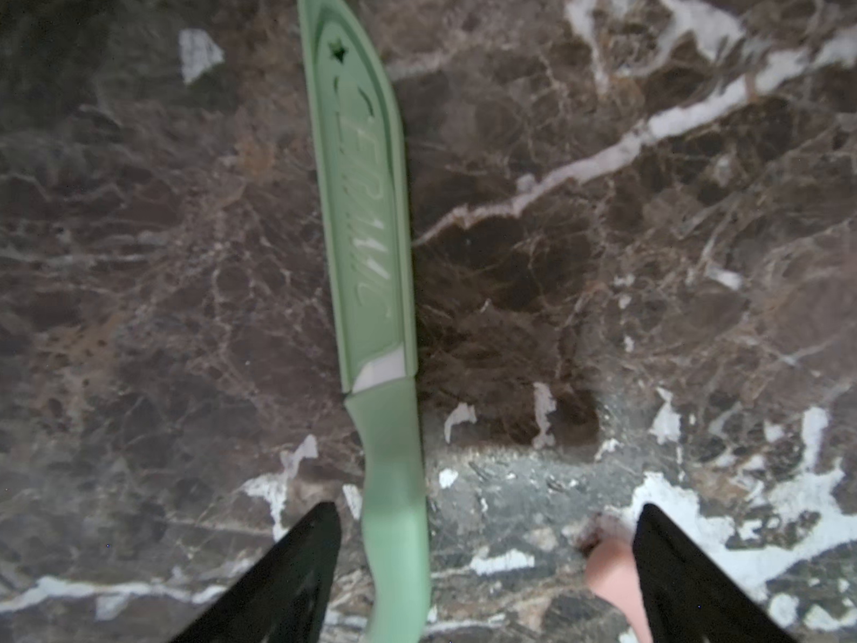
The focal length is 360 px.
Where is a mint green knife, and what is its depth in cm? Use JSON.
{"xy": [370, 248], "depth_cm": 8.6}
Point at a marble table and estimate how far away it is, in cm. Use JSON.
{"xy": [734, 248], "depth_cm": 9.5}
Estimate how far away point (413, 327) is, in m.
0.094
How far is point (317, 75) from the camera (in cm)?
8.1
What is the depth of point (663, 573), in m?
0.080
